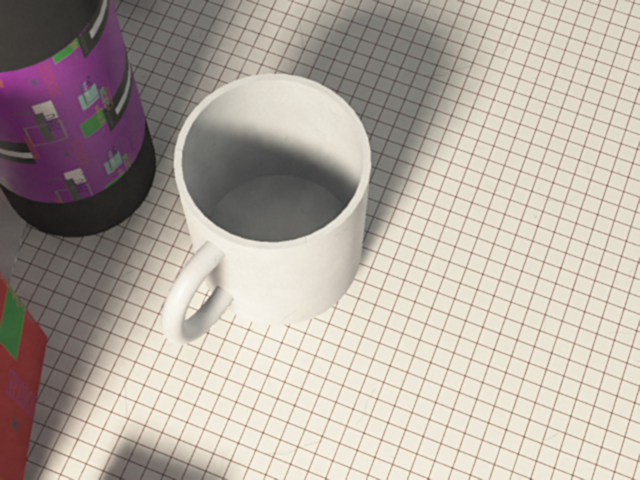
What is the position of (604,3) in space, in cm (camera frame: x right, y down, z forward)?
(15.2, -12.6, 58.6)

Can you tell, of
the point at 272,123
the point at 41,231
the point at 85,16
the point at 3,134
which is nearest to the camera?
the point at 85,16

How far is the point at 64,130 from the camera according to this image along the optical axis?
43.8 centimetres

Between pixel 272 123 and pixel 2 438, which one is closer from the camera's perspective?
pixel 2 438

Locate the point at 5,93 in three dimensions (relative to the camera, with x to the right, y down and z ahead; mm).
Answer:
(-116, -54, 404)

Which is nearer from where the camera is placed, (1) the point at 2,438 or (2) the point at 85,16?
(2) the point at 85,16

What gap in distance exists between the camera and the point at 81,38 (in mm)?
400

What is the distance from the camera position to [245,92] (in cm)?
46.4

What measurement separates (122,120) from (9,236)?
0.337 ft

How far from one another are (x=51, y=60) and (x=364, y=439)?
0.217 metres

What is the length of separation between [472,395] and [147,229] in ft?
0.572

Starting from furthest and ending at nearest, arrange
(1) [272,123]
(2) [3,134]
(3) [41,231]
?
(3) [41,231] > (1) [272,123] > (2) [3,134]

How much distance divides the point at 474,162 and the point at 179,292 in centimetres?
18.3

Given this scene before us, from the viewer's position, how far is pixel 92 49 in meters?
0.412

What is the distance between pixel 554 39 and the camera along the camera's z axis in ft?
1.893

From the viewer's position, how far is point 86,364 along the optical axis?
0.507 meters

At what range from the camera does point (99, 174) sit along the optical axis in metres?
0.482

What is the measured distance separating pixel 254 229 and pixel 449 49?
144 mm

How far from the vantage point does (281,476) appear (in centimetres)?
48.8

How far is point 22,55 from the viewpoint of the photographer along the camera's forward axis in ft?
1.264

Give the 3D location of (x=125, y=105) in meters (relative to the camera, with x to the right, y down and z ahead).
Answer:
(-0.082, -0.057, 0.465)

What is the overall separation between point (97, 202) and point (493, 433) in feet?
0.683

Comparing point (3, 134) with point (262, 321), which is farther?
point (262, 321)
